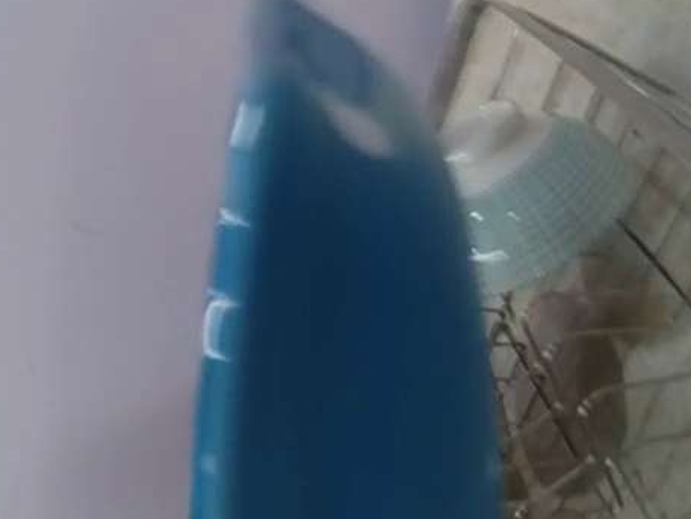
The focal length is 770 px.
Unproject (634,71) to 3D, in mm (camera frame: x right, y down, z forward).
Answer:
(163, -105, 418)

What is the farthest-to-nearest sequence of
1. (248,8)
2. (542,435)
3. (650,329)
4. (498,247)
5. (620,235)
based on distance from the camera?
(248,8), (542,435), (620,235), (650,329), (498,247)

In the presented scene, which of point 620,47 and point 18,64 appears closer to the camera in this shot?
point 620,47

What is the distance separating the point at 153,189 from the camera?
667 mm

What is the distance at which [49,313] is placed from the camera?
2.130 feet

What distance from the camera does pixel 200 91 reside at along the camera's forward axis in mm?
672

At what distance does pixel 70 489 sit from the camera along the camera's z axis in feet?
2.182

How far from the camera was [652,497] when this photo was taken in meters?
0.364

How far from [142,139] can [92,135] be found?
0.145 ft

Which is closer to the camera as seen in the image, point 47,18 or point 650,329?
point 650,329

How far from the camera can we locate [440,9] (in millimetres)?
730

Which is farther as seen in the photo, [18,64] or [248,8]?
[248,8]

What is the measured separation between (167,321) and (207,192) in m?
0.121

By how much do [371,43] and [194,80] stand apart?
17.0 cm

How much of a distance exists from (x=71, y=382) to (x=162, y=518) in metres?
0.157

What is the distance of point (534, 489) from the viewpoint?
46.9cm

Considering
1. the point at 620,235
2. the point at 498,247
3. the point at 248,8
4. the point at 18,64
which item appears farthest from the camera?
the point at 248,8

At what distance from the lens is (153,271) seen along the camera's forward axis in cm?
67.3

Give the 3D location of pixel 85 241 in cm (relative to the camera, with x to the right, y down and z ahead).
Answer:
(-22.8, -1.7, 65.4)

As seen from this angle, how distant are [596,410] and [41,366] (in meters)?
0.471

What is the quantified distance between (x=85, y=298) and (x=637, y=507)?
19.01 inches

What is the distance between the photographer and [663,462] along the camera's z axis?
36.0 cm

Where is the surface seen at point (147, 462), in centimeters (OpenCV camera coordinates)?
(-18.2, 18.7, 68.4)
